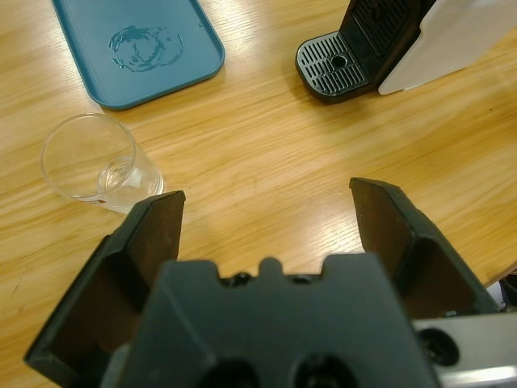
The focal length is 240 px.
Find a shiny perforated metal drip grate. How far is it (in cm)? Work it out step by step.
Location: (327, 64)
Opposite edges: (313, 39), (343, 92)
Apparent size = sqrt((343 - 313)^2 + (92 - 39)^2) = 61 px
Actual size: about 8.0 cm
Depth = focal length * actual size / apparent size = 240 * 8.0 / 61 = 31.5 cm
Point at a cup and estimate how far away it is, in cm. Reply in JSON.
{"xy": [94, 163], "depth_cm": 26.8}
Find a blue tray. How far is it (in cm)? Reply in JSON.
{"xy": [139, 50], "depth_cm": 29.9}
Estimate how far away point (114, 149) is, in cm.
27.3
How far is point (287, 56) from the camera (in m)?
0.323
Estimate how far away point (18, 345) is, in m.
0.226
